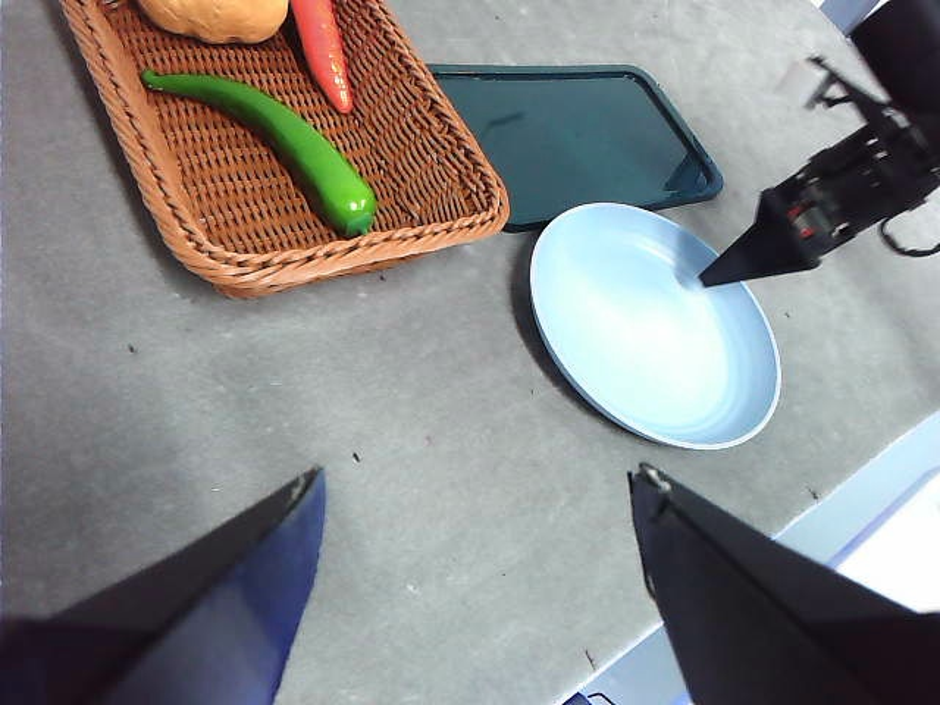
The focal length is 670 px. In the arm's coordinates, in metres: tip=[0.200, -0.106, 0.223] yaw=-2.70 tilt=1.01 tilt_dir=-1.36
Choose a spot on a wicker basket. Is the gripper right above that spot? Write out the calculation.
Wicker basket: at (442, 193)
Going straight down, the gripper lands at: (316, 693)
Offset right in the picture ≈ 0.034 m
Offset up in the picture ≈ 0.277 m
Picture right, in the arm's axes = (cos(yaw), sin(yaw)) = (cos(-2.70), sin(-2.70)) = (-0.904, -0.427)
Picture up, in the arm's axes = (-sin(yaw), cos(yaw)) = (0.427, -0.904)
Move = offset right × picture right + offset up × picture up = 0.034 × (-0.904, -0.427) + 0.277 × (0.427, -0.904) = (0.088, -0.265) m
Target = tip + move = (0.200, -0.106) + (0.088, -0.265) = (0.288, -0.371) m
Length of the move = √(0.088² + (-0.265)²) = 0.279 m
Lined up (within 0.02 m)? 0.279 ≥ 0.02, so no
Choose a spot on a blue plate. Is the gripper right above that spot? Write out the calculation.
Blue plate: at (646, 369)
Going straight down, the gripper lands at: (316, 693)
Offset right in the picture ≈ 0.198 m
Offset up in the picture ≈ 0.210 m
Picture right, in the arm's axes = (cos(yaw), sin(yaw)) = (cos(-2.70), sin(-2.70)) = (-0.904, -0.427)
Picture up, in the arm's axes = (-sin(yaw), cos(yaw)) = (0.427, -0.904)
Move = offset right × picture right + offset up × picture up = 0.198 × (-0.904, -0.427) + 0.210 × (0.427, -0.904) = (-0.089, -0.274) m
Target = tip + move = (0.200, -0.106) + (-0.089, -0.274) = (0.111, -0.380) m
Length of the move = √((-0.089)² + (-0.274)²) = 0.288 m
Lined up (within 0.02 m)? 0.288 ≥ 0.02, so no
